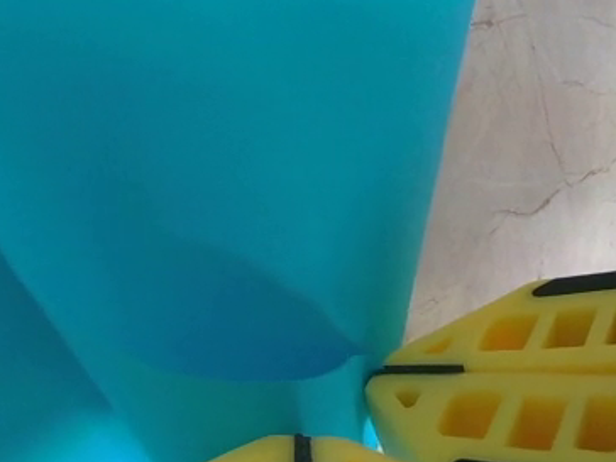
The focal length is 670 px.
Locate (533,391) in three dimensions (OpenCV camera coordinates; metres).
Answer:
(0.037, 0.026, 0.109)

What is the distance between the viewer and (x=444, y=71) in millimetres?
138

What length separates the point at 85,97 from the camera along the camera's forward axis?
0.090 metres

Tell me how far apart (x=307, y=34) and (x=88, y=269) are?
2.09 inches

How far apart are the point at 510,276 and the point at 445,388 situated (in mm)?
60

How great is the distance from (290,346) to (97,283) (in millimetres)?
41

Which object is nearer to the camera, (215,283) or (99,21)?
(99,21)

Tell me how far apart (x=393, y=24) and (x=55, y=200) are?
7.1cm

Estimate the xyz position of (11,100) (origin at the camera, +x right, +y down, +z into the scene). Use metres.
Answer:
(-0.038, -0.017, 0.084)

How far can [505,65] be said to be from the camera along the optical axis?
0.152m

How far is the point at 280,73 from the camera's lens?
11.1 cm

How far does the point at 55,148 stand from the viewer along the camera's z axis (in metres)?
0.089

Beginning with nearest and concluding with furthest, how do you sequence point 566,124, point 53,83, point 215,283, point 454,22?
point 53,83 → point 215,283 → point 454,22 → point 566,124

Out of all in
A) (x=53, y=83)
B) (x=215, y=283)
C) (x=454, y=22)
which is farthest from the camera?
(x=454, y=22)

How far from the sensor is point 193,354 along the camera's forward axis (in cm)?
11.0

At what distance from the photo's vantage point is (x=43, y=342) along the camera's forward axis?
9.4cm

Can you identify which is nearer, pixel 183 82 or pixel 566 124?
pixel 183 82

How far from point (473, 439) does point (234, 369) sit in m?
0.041

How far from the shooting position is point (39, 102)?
0.087 m

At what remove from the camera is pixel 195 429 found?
0.114 m

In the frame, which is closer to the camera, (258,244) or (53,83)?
(53,83)

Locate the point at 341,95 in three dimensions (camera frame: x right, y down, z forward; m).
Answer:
(0.006, -0.025, 0.121)
